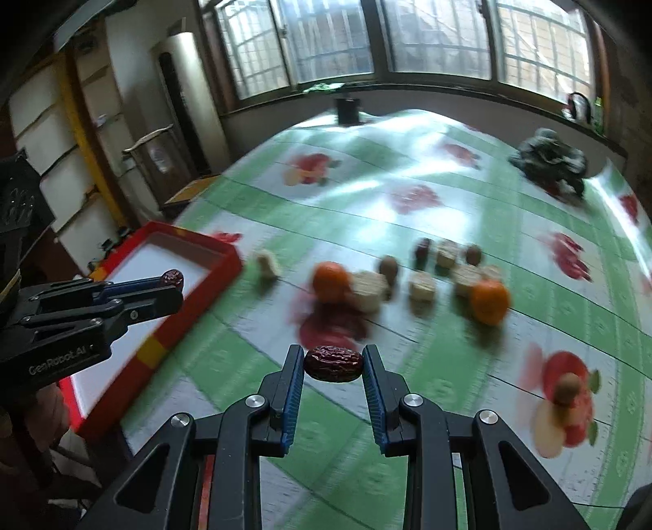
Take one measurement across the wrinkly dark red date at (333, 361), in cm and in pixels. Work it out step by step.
True size ~ 1.7 cm
Endpoints: (331, 382), (335, 346)
Size in pixels = sqrt((335 - 331)**2 + (382 - 346)**2) = 36 px
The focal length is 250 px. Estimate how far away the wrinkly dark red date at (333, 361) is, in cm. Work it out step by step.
Depth = focal length * true size / size in pixels = 250 * 1.7 / 36 = 11.8 cm
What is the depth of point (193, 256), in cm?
29.5
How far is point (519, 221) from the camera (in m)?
0.247
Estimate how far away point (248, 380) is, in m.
0.177
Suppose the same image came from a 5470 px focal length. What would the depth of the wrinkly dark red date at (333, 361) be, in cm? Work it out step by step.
Depth = focal length * true size / size in pixels = 5470 * 1.7 / 36 = 258.3 cm
